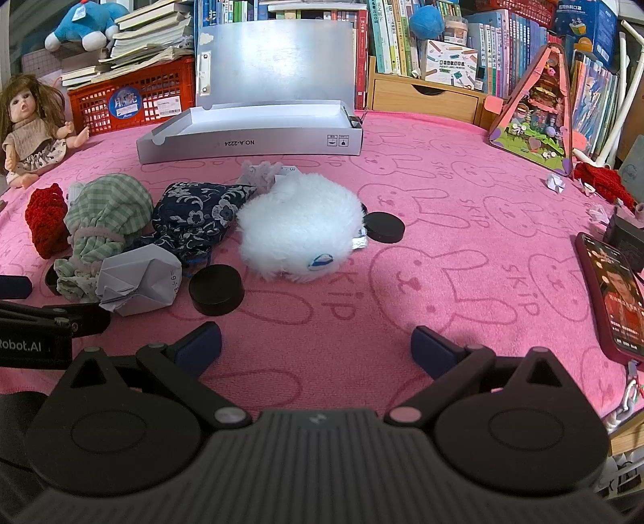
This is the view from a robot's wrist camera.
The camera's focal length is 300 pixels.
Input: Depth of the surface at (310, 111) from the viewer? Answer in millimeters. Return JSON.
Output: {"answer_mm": 513}
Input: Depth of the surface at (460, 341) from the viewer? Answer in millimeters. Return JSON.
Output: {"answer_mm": 155}
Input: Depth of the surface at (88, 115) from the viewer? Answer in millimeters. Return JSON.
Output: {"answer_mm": 533}
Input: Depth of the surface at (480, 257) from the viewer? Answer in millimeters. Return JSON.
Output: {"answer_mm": 215}
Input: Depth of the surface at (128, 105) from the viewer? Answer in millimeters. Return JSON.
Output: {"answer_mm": 530}
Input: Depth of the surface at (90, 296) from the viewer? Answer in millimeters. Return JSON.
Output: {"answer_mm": 145}
